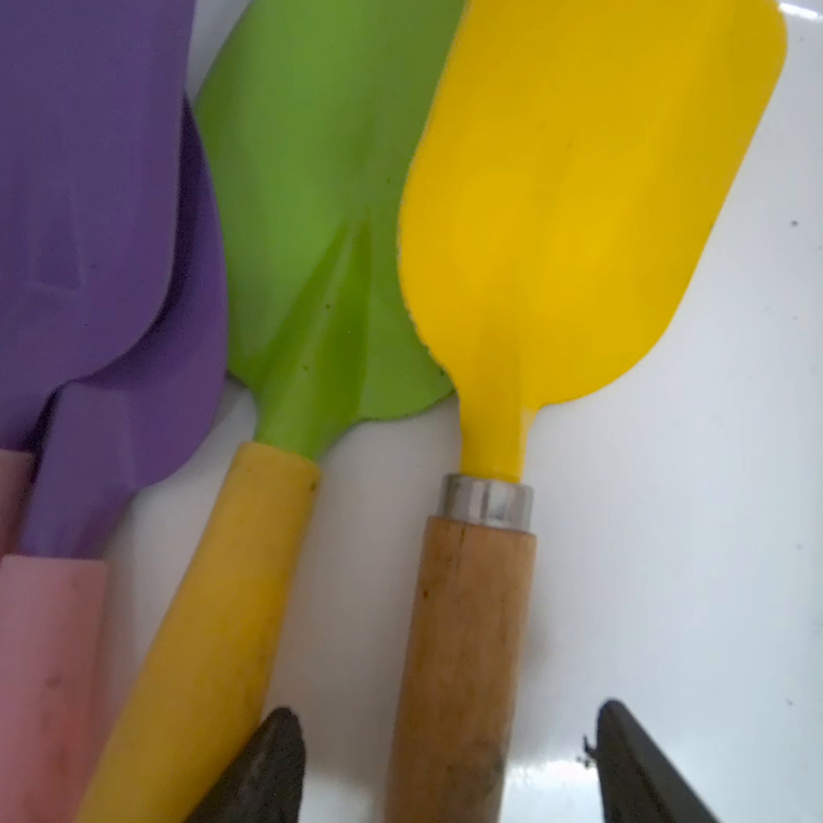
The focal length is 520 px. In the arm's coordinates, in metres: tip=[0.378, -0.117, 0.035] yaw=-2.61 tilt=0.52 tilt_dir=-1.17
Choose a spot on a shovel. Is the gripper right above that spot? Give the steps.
Shovel: pixel (608, 79)
Going straight down, the gripper lands at: (449, 728)
Gap right in the image ≈ 0.027 m
Gap up in the image ≈ 0.107 m
Image right, in the arm's axes = (cos(yaw), sin(yaw)) = (cos(-2.61), sin(-2.61)) = (-0.862, -0.507)
Image up, in the arm's axes = (-sin(yaw), cos(yaw)) = (0.507, -0.862)
Move = gap right × image right + gap up × image up = 0.027 × (-0.862, -0.507) + 0.107 × (0.507, -0.862) = (0.031, -0.106) m
Target = tip + move = (0.378, -0.117) + (0.031, -0.106) = (0.409, -0.223) m
Length of the move = √(0.031² + (-0.106)²) = 0.110 m
Lined up (within 0.02 m)? 0.110 ≥ 0.02, so no
